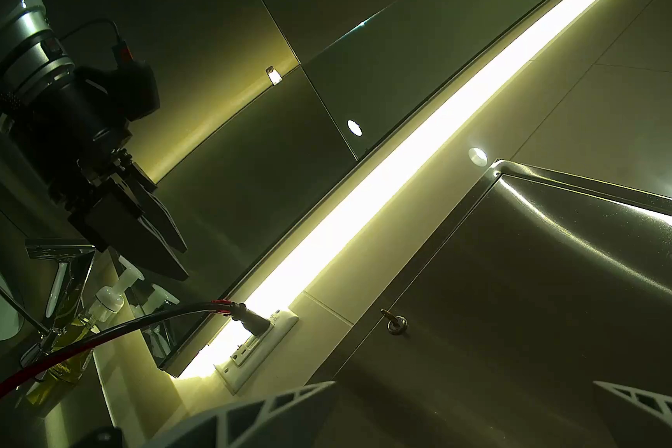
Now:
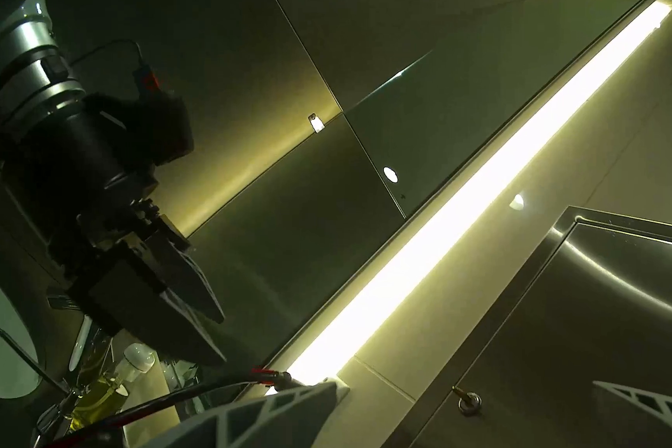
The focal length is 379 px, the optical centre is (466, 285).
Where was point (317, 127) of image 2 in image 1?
[275, 80]
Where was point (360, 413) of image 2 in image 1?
[306, 339]
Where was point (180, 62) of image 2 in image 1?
[143, 19]
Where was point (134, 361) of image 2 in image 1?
[106, 302]
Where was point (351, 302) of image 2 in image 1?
[300, 243]
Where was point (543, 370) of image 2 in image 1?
[460, 297]
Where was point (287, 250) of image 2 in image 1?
[244, 199]
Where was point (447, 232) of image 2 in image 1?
[391, 180]
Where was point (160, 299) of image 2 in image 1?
[138, 223]
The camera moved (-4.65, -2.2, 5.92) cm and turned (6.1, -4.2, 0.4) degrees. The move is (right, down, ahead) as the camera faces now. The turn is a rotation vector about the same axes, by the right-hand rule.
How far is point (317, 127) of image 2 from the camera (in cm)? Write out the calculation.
Match in image 1: (275, 80)
Lens distortion: too large to triangulate
Estimated depth ≈ 112.1 cm
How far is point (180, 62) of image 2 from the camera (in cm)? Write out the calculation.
Match in image 1: (143, 19)
Lens distortion: too large to triangulate
Estimated depth ≈ 82.4 cm
